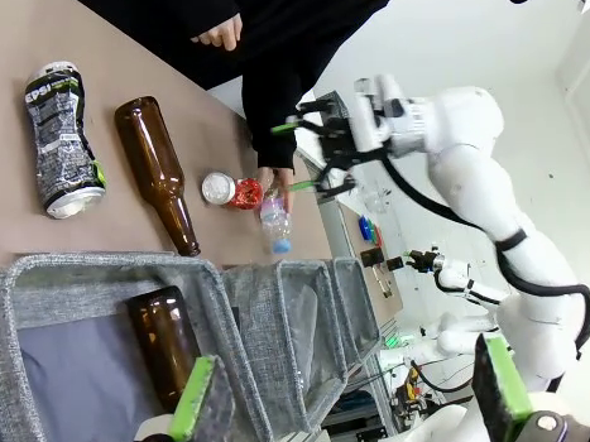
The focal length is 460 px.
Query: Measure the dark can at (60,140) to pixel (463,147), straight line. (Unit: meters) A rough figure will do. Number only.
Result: 0.53
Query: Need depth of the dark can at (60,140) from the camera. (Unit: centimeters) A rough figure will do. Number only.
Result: 36
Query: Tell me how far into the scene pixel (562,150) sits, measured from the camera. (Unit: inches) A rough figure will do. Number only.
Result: 126
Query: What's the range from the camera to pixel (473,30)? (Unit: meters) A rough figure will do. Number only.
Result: 2.49
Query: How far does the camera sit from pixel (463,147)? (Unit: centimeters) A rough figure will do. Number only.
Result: 64
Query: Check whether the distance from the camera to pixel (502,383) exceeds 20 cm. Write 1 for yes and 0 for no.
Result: 0
